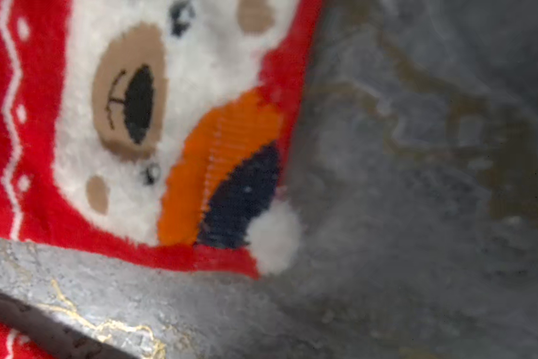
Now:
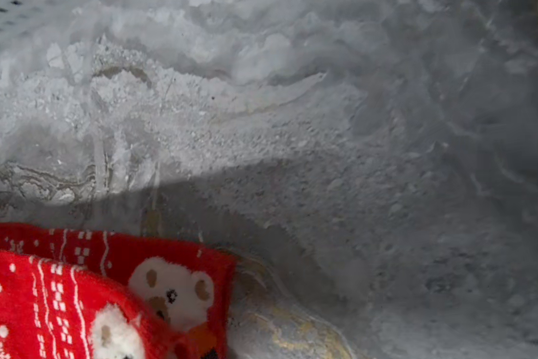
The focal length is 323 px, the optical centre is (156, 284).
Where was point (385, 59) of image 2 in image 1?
out of view
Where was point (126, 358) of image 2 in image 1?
moved
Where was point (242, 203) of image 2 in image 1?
out of view
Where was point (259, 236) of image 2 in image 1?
out of view
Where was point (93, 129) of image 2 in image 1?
out of view
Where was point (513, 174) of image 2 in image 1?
out of view
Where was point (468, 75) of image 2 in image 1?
out of view
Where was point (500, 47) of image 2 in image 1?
out of view
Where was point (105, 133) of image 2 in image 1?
out of view
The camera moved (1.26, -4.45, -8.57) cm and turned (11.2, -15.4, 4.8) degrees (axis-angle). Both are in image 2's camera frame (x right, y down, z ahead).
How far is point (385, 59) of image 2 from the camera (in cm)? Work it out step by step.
Match in image 1: out of view, so can't triangulate
Depth by eye ≈ 11.7 cm
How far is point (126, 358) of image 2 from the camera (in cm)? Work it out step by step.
Match in image 1: it moved, so can't triangulate
Depth by eye ≈ 10.4 cm
